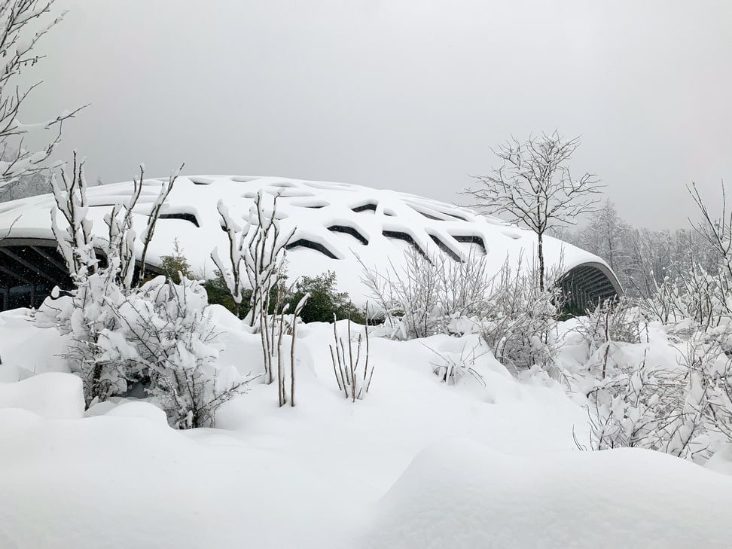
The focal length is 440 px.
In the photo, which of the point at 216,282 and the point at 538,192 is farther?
the point at 216,282

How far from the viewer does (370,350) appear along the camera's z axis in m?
4.36

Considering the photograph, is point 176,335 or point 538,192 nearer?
point 176,335

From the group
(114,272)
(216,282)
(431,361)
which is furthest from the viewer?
(216,282)

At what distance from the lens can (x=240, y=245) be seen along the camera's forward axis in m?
4.34

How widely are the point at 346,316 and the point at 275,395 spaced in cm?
1156

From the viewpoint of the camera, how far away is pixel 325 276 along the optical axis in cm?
1617

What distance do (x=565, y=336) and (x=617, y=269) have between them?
35.8 metres

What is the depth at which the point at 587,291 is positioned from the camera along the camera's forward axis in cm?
3203

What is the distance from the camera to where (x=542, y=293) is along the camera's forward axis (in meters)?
5.16

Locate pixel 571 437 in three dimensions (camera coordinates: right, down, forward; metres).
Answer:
(1.53, 1.22, 3.30)

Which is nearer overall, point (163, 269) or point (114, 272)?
point (114, 272)

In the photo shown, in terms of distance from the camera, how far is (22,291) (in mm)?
23719

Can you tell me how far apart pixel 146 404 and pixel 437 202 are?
2942cm

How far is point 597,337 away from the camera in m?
5.58

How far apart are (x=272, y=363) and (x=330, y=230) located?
61.8 ft

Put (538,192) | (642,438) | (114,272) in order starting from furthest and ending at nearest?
(538,192) → (114,272) → (642,438)

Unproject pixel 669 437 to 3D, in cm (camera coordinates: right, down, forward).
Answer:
(169, 91, 247)

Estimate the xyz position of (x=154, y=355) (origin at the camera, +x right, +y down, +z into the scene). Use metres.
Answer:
(-1.31, 0.50, 2.74)

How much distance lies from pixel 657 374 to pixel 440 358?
2092 millimetres

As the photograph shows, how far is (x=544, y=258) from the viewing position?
24.2m

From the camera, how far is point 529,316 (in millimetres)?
5031

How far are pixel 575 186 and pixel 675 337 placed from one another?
5.20 m
